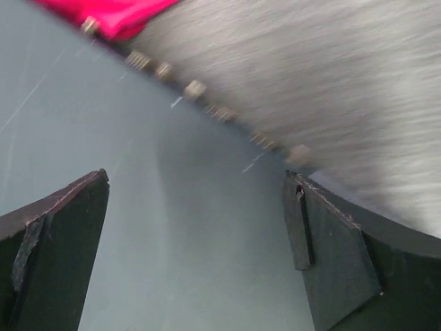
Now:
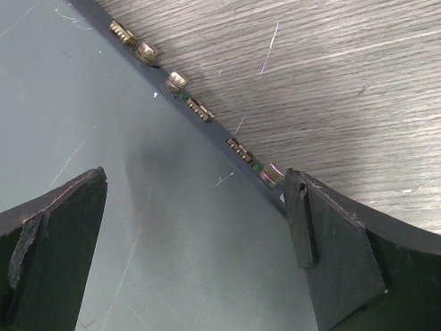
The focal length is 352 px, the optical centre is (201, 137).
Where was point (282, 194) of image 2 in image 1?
moved
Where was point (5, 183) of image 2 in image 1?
hidden
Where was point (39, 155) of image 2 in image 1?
hidden
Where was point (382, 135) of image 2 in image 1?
hidden
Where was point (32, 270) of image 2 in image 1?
on the gripper
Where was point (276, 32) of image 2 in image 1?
hidden
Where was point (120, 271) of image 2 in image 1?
out of view
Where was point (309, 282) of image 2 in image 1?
on the gripper
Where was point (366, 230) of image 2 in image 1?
on the gripper
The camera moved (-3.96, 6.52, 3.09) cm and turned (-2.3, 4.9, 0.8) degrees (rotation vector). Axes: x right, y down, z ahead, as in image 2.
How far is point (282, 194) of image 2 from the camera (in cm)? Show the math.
Same point in image 1: it moved, so can't triangulate
Depth ≈ 16.1 cm
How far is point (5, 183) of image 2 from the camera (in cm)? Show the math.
Same point in image 1: hidden, so can't triangulate
Depth ≈ 20.4 cm
